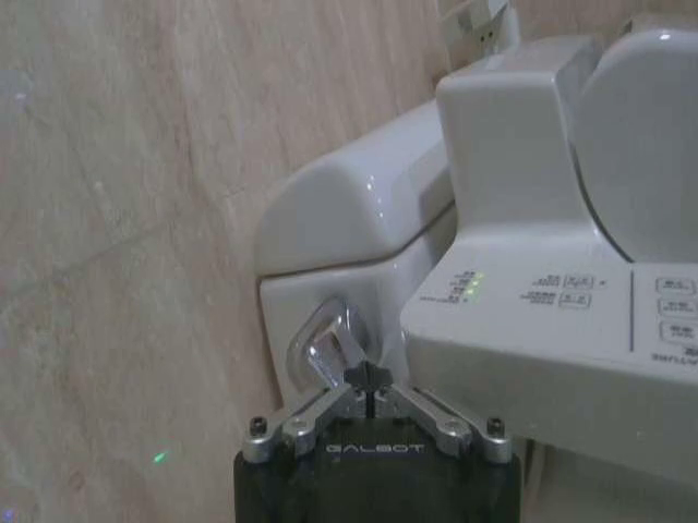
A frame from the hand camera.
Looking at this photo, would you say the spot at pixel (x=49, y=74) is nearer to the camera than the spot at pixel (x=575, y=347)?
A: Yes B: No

B

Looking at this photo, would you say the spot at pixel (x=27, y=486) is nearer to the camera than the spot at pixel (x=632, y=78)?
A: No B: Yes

A

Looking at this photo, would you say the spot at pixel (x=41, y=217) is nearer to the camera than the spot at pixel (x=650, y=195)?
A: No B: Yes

A

